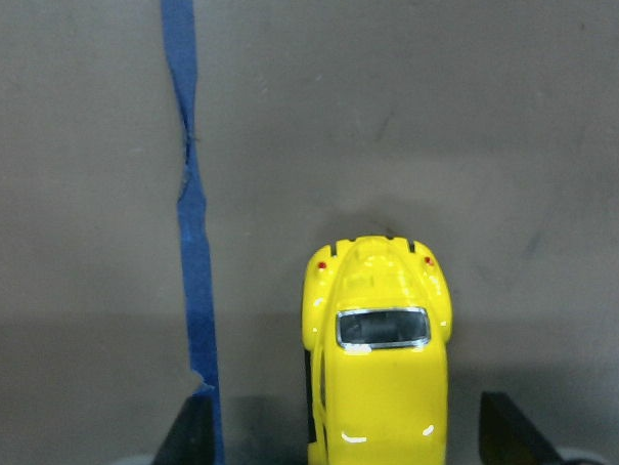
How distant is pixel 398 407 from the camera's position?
134mm

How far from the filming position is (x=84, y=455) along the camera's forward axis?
0.182 metres

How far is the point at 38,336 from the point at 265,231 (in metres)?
0.092

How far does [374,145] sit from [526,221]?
5.8 cm

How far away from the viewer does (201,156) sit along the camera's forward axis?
157mm

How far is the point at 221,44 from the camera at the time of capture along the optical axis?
0.149 metres

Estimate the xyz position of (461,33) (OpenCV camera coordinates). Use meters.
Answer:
(0.047, -0.062, 0.147)

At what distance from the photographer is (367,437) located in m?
0.135

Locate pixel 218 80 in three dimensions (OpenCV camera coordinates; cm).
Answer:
(-2.9, -4.9, 15.1)

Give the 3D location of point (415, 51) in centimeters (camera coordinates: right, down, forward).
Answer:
(3.3, -5.7, 14.8)

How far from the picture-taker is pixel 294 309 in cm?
16.8

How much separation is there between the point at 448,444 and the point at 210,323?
3.96 inches

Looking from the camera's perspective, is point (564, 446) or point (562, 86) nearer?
point (562, 86)

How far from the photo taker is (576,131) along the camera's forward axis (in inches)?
5.99

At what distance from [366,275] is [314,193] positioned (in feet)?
0.113

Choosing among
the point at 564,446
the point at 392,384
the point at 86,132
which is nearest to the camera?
the point at 392,384

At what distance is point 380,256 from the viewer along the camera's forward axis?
0.476ft

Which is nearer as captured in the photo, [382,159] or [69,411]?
[382,159]

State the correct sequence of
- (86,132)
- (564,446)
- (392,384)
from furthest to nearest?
1. (564,446)
2. (86,132)
3. (392,384)

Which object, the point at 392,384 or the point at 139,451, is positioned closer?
the point at 392,384

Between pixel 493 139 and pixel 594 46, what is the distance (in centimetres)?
4.1

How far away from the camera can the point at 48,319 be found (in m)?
0.170

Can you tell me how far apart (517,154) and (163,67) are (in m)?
0.118
